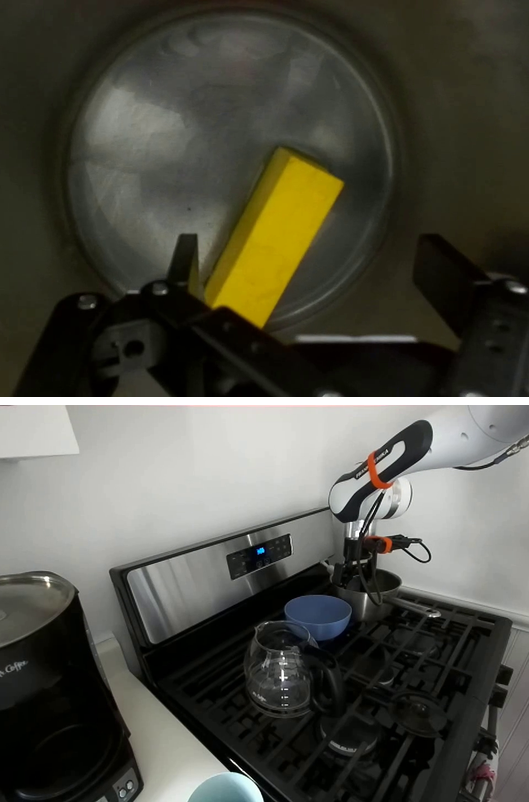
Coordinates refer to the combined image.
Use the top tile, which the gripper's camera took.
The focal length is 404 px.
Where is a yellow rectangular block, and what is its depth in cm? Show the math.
Pixel: (276, 237)
Edge pixels: (238, 221), (303, 257)
Apparent size = sqrt((303 - 238)^2 + (257 - 221)^2) = 74 px
Real size: about 3.4 cm
Depth = focal length * real size / apparent size = 404 * 3.4 / 74 = 18.6 cm
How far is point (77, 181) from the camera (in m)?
0.183
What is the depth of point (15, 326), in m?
0.139
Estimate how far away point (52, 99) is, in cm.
14.6
